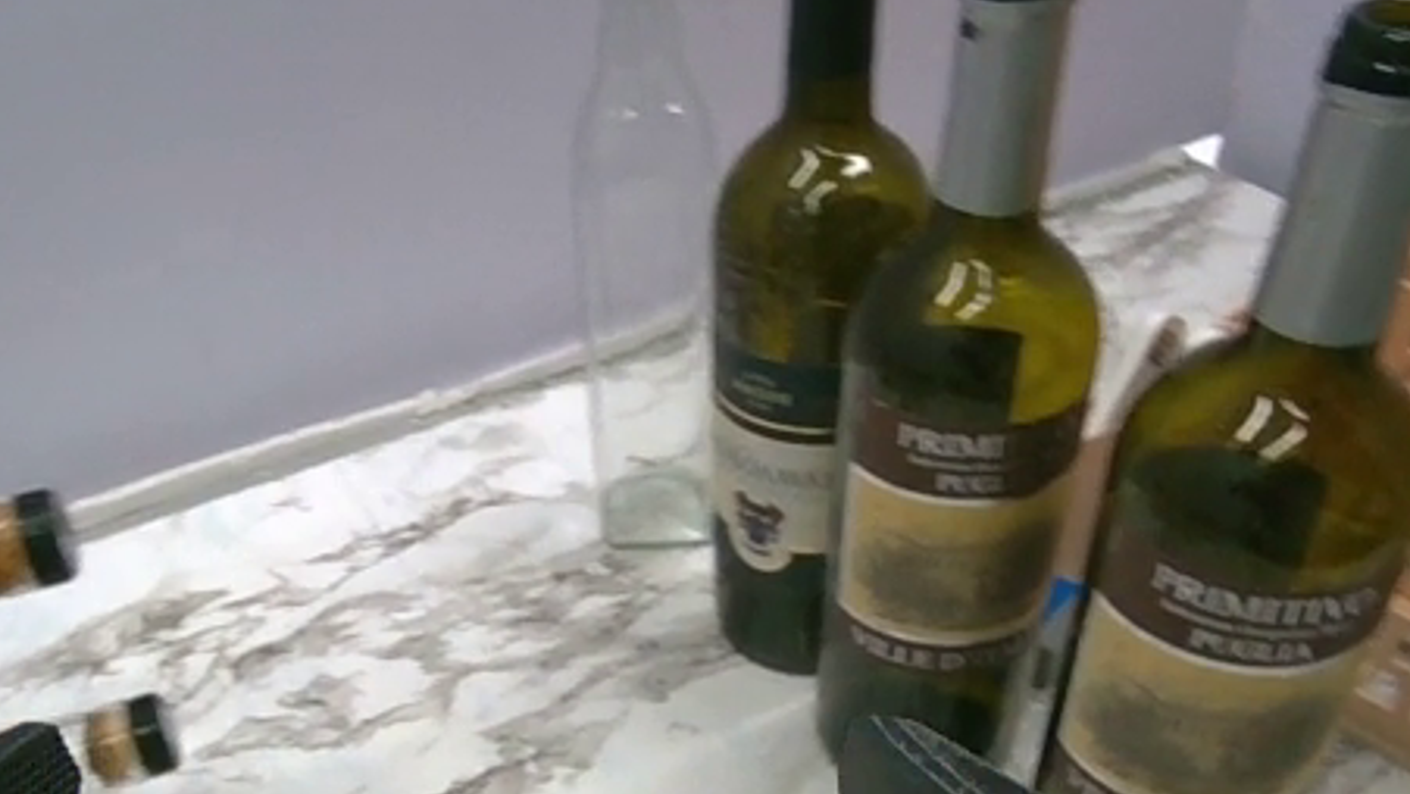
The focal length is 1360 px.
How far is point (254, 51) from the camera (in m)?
0.595
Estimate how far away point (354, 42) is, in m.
0.611
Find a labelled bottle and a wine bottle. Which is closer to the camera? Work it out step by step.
Labelled bottle: at (1274, 451), depth ≈ 31.2 cm
Wine bottle: at (980, 329), depth ≈ 37.2 cm
Depths: 31.2 < 37.2
Closer: labelled bottle
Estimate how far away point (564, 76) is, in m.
0.665
